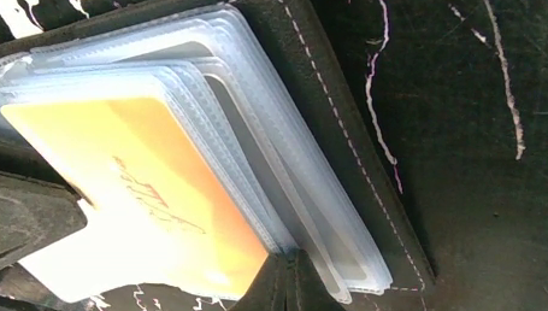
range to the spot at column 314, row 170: 0.123 m.
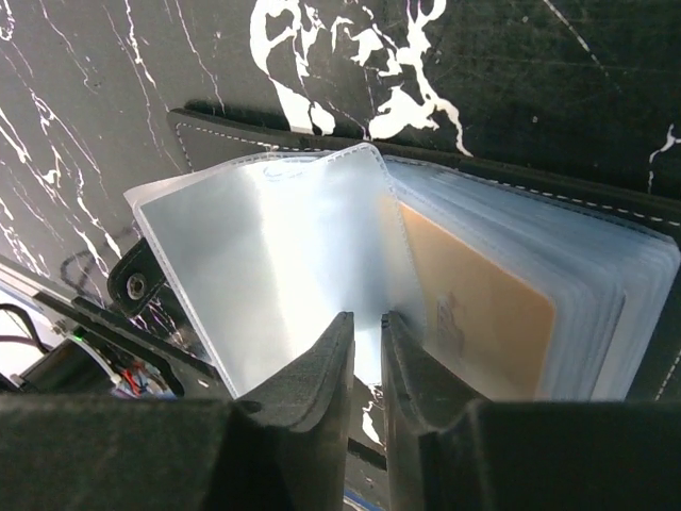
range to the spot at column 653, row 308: 0.086 m.
